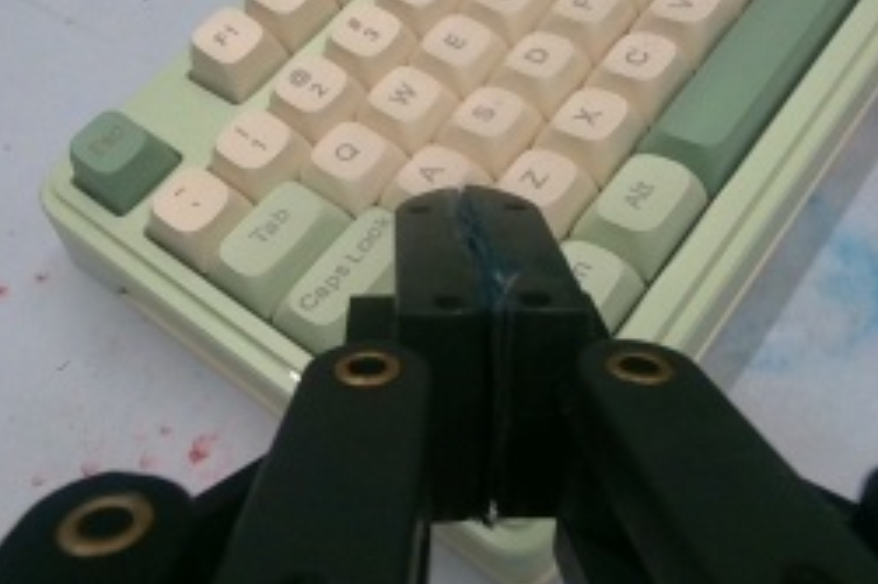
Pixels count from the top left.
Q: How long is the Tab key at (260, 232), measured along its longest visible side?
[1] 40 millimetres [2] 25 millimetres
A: 2
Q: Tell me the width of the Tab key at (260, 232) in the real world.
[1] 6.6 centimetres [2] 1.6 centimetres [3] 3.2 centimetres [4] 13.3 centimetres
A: 2
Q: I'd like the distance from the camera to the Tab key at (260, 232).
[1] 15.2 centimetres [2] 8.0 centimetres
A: 1
